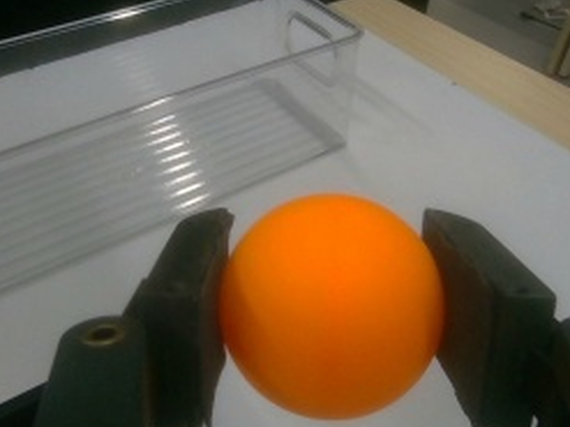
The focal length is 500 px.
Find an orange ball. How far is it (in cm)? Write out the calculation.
Location: (331, 289)
Endpoints: (252, 227), (409, 384)
Span in pixels = √((409 - 252)² + (384 - 227)²) = 222 px
Real span ≈ 3.6 cm
Distance from the camera = focal length × real span / span in pixels = 500 × 3.6 / 222 = 8.1 cm
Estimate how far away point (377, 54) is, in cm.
39.1
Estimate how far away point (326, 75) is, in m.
0.26
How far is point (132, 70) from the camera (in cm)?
30.5
